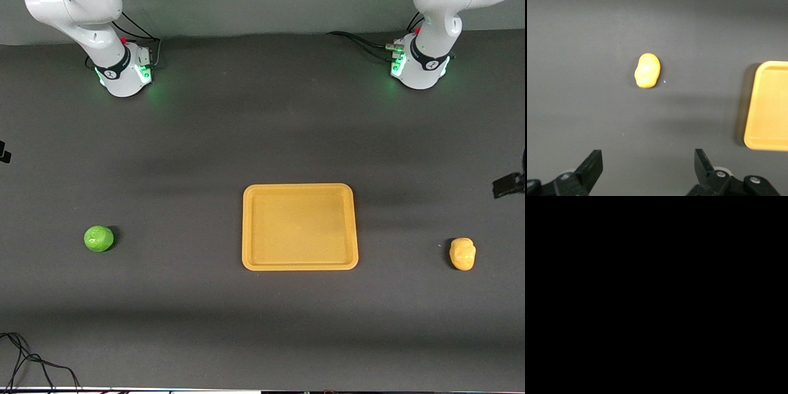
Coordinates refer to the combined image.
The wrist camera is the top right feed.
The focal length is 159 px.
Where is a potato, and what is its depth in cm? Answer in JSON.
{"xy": [647, 70], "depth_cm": 40.4}
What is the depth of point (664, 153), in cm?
51.4
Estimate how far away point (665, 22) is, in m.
0.423
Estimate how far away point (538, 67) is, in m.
0.459
